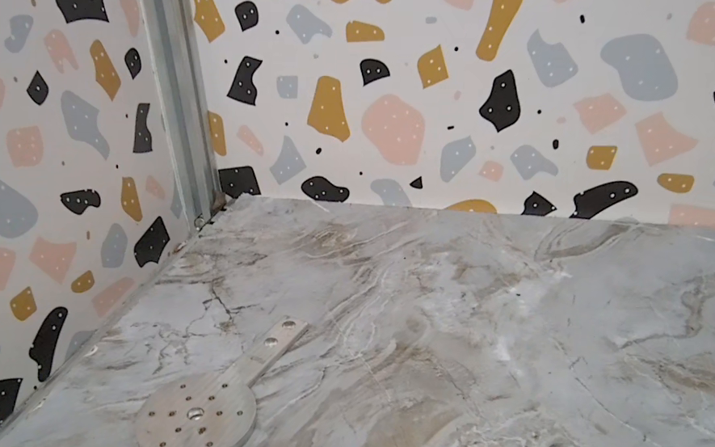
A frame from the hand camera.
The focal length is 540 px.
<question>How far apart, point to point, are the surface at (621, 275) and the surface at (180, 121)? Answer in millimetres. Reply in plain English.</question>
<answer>Roughly 401 mm in a straight line.</answer>
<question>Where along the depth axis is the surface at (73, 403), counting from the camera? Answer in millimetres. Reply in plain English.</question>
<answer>Roughly 295 mm from the viewpoint.</answer>
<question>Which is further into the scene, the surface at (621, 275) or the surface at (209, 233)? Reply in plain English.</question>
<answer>I'd go with the surface at (209, 233).</answer>
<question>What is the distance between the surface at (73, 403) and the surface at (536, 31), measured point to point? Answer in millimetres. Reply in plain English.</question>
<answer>423 mm or so.</answer>
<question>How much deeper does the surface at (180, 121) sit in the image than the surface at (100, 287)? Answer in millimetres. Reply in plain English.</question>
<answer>Around 90 mm deeper.</answer>
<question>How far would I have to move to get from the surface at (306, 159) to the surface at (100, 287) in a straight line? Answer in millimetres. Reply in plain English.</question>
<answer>approx 228 mm</answer>
